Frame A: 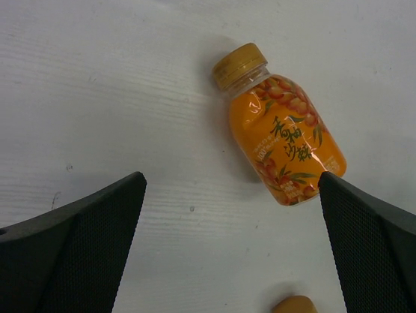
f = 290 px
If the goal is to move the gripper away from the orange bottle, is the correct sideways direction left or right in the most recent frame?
Left.
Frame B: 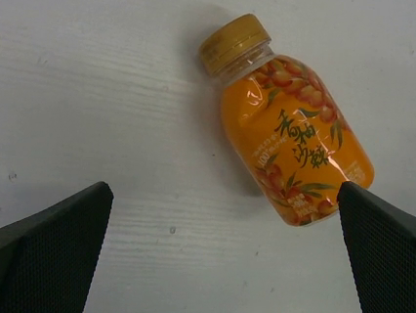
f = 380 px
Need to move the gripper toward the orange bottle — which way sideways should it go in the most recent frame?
Right.
